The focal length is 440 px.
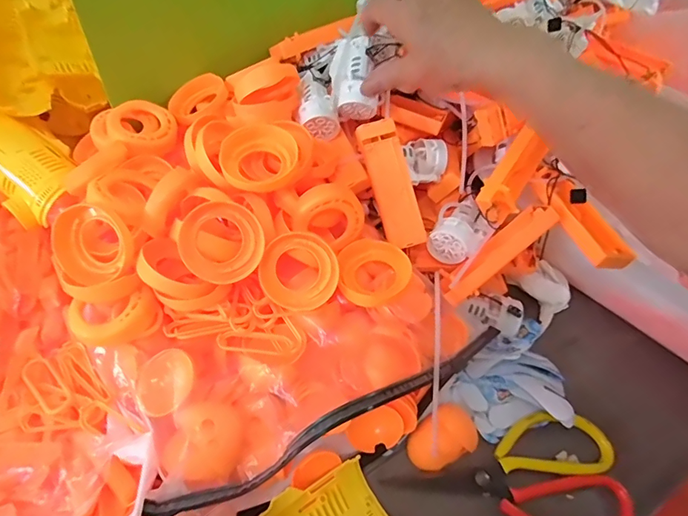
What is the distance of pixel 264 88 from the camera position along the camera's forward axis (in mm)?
374

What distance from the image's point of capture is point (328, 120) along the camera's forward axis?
37.7cm

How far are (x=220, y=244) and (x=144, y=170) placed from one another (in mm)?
103

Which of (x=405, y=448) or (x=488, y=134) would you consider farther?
(x=488, y=134)

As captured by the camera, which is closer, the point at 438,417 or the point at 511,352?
the point at 438,417

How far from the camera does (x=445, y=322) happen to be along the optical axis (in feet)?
1.154

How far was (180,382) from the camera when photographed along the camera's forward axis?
0.287 meters

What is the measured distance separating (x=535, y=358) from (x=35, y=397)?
39.0 cm

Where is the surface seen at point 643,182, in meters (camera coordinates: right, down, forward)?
(0.176, -0.044, 0.267)

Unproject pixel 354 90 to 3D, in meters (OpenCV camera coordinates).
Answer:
(0.008, -0.141, 0.369)

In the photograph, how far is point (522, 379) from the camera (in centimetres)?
37.2

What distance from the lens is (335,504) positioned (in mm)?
309

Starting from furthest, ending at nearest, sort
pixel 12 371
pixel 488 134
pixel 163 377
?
pixel 488 134
pixel 12 371
pixel 163 377

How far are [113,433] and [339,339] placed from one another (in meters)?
0.167

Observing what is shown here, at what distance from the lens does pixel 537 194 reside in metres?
0.384

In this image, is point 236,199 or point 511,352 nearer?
point 236,199

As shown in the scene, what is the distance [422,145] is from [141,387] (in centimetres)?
29.5

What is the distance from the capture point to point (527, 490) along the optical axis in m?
0.326

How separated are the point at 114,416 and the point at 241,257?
0.139m

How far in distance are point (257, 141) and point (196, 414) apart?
0.200 m

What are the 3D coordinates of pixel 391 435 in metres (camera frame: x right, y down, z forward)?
(0.036, 0.134, 0.334)

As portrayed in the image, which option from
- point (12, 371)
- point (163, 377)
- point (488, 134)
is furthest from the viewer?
point (488, 134)

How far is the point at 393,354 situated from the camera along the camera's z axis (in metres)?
0.331
